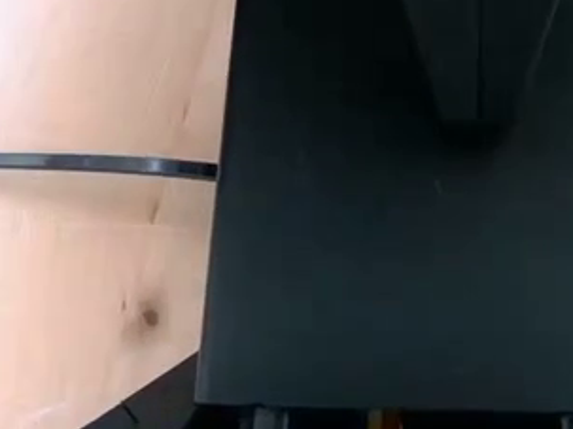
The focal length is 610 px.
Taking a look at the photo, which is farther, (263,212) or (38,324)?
(38,324)

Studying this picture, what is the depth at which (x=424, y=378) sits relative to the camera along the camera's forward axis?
6.9 centimetres

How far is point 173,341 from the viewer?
145 mm

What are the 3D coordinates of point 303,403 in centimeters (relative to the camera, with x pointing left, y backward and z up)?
(-0.2, -6.9, -2.2)

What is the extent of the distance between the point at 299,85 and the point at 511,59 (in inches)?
1.11

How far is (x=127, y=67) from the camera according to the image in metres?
0.177

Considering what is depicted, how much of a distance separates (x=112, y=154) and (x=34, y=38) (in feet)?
0.155

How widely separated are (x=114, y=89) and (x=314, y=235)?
11.6 cm

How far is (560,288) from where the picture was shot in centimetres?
7.1

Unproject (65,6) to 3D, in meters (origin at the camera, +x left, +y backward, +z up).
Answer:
(0.064, -0.189, 0.060)

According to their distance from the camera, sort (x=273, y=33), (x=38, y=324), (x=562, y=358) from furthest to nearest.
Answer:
(x=38, y=324)
(x=273, y=33)
(x=562, y=358)

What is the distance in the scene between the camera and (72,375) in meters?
0.146

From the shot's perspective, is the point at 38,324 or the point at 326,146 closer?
the point at 326,146

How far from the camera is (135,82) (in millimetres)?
175

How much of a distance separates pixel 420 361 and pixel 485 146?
1.17 inches

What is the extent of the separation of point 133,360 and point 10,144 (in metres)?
0.070

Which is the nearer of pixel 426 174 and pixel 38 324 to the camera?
pixel 426 174

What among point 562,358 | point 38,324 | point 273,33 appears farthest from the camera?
point 38,324

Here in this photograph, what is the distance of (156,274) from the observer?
152 millimetres

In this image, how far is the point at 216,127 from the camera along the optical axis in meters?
0.166

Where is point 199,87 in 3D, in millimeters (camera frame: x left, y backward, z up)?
(23, -171, 34)

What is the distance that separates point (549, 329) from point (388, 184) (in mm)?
27

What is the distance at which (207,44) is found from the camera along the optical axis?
0.579 feet
